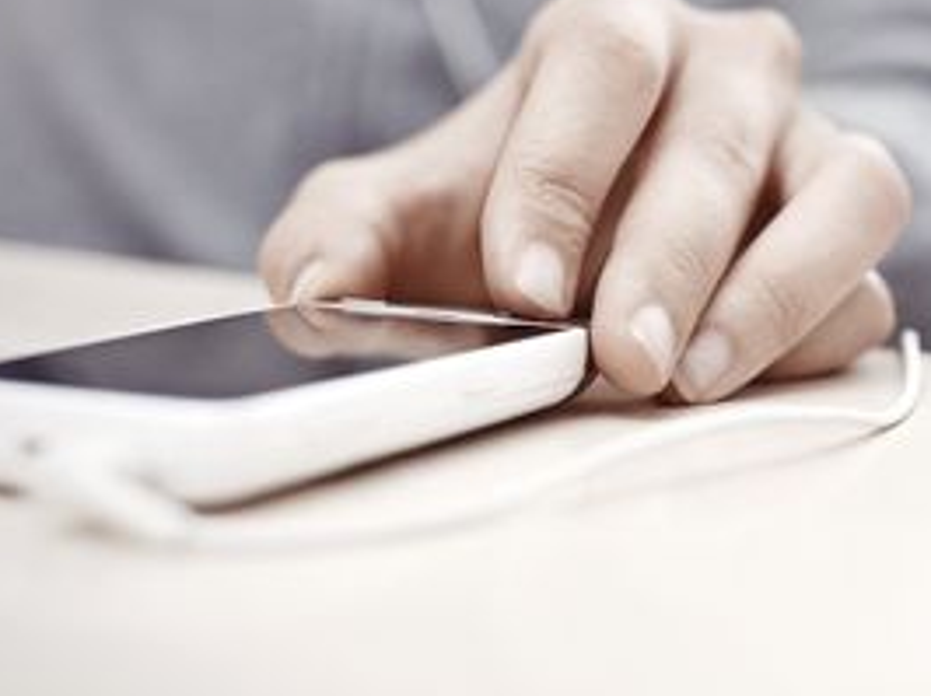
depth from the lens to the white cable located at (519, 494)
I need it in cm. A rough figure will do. ~39 cm
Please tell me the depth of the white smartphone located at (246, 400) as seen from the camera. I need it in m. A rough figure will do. ~0.38 m
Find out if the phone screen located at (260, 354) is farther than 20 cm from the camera yes
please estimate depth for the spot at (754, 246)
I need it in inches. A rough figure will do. ~18 in
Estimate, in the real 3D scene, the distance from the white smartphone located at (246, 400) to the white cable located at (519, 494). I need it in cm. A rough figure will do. ~4 cm
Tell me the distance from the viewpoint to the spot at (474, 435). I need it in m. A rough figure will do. ~0.42 m
